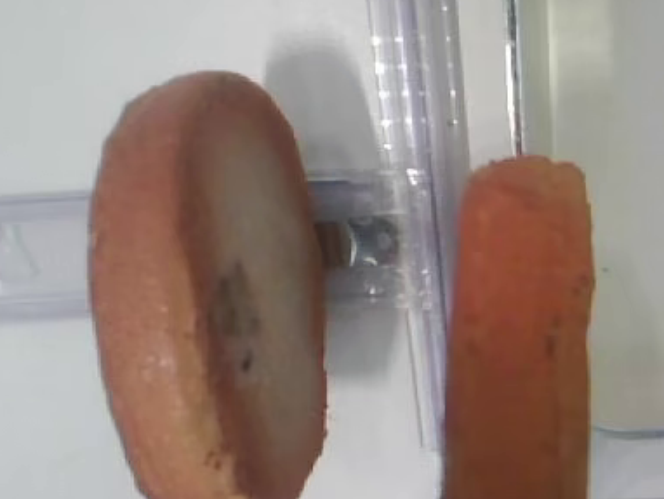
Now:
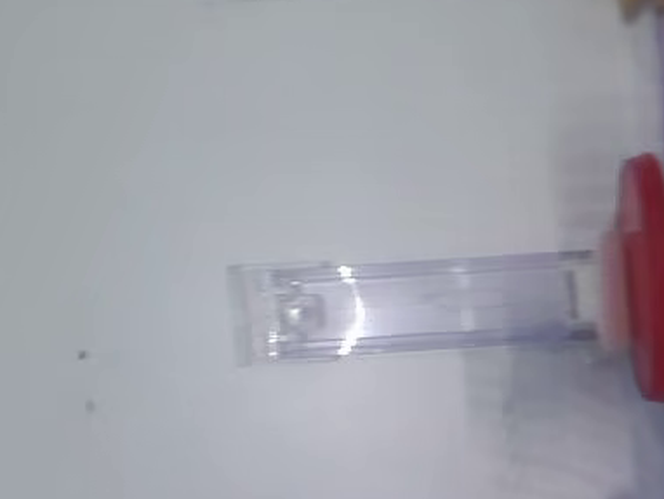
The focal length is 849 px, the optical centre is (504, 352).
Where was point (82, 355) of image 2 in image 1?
out of view
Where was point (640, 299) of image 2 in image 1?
out of view
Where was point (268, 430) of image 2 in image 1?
out of view
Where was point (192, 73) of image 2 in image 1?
out of view
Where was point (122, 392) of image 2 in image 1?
out of view
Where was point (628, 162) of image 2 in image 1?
out of view
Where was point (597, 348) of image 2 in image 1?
out of view
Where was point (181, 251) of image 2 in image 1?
out of view
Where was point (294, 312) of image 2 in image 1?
out of view
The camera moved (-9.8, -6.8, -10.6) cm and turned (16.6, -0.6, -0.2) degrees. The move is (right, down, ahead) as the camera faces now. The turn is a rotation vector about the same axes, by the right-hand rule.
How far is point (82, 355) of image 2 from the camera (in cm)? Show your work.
Same point in image 1: out of view, so can't triangulate
Depth ≈ 33.2 cm
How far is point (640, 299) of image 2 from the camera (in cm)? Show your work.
Same point in image 1: out of view, so can't triangulate
Depth ≈ 26.1 cm
